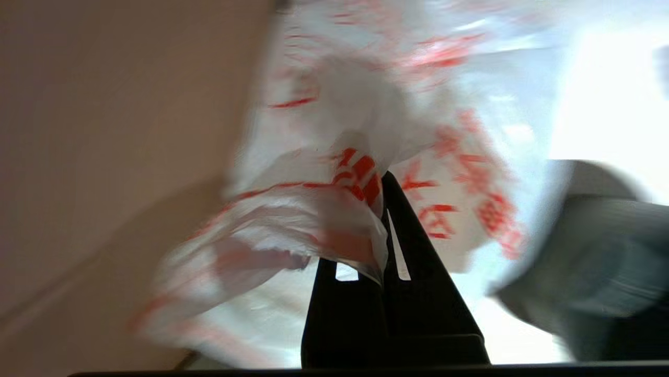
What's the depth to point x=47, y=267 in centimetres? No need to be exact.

29 cm

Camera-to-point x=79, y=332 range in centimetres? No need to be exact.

33 cm

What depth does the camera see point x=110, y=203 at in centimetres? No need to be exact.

32 cm

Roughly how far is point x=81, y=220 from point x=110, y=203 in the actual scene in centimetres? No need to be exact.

3 cm

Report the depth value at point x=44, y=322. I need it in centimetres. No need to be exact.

30 cm

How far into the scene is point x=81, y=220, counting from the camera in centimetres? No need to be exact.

30 cm

